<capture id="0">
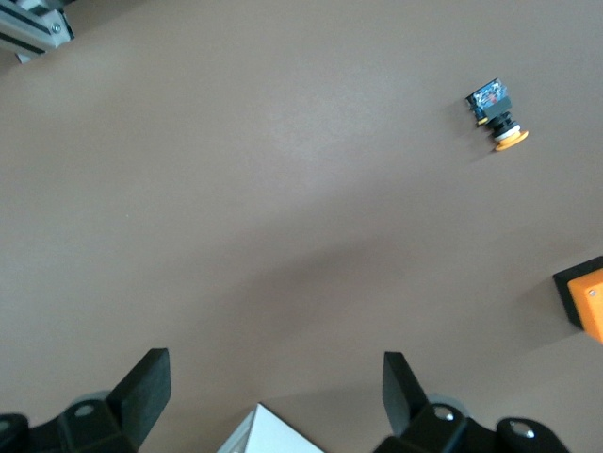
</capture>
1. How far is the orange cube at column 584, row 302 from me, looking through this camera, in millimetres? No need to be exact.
~441 millimeters
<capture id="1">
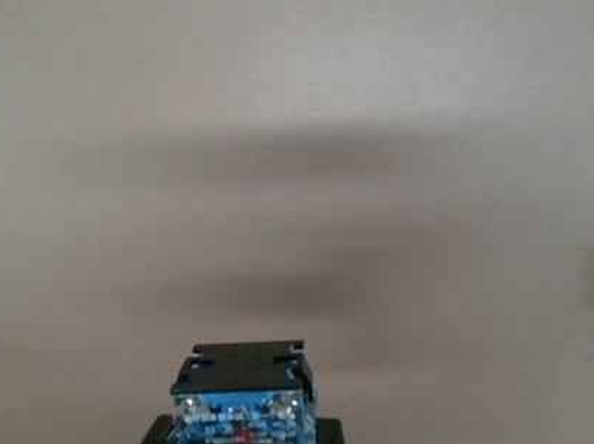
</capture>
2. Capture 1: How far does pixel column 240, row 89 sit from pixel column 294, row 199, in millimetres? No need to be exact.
~76 millimeters
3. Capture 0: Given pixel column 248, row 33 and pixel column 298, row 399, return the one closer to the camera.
pixel column 248, row 33
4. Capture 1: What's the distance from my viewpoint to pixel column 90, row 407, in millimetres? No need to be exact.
~405 millimeters
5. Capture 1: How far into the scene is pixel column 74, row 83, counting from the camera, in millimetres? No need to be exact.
~359 millimeters
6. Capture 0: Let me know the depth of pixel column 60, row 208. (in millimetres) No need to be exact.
~509 millimeters
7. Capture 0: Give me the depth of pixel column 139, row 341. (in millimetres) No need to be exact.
~535 millimeters
